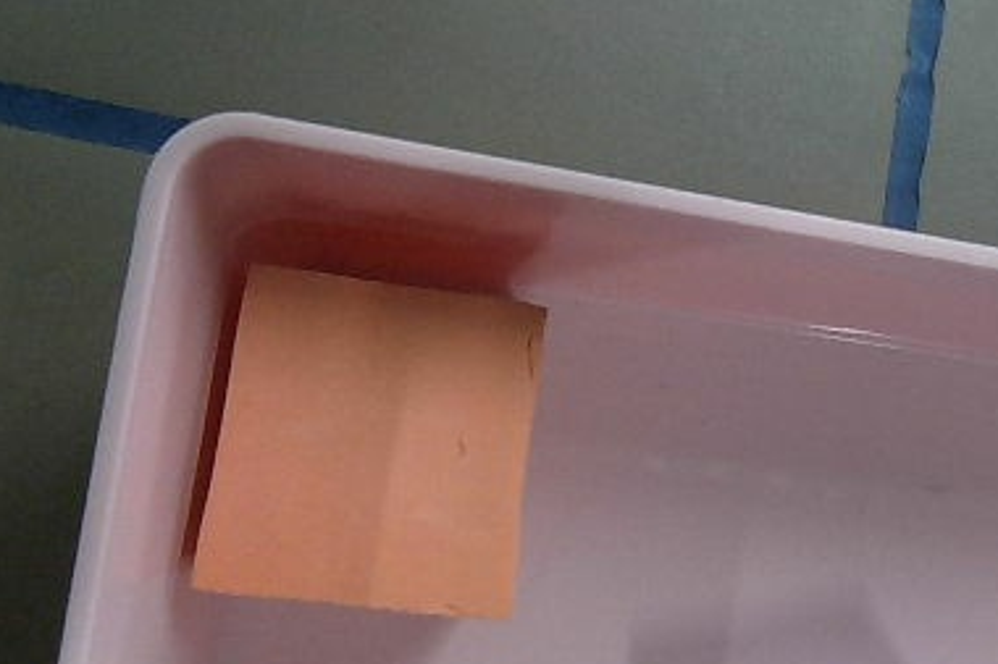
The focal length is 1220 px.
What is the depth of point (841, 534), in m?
0.318
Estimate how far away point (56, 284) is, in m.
0.288
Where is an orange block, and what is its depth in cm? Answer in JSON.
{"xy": [382, 400], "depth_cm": 24.1}
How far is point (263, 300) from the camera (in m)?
0.239
